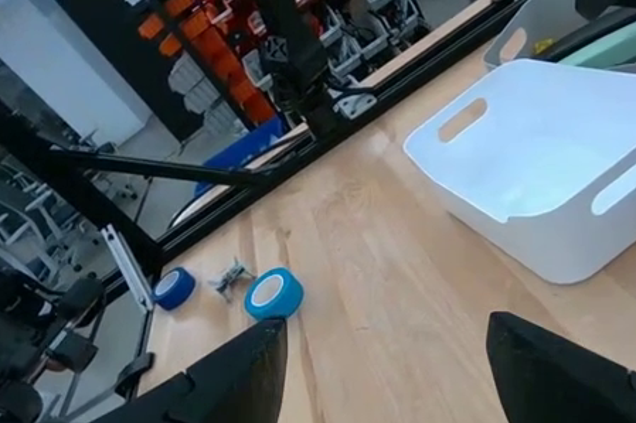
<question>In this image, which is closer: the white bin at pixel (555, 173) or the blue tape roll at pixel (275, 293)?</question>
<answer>white bin</answer>
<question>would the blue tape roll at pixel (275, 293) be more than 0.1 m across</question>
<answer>no</answer>
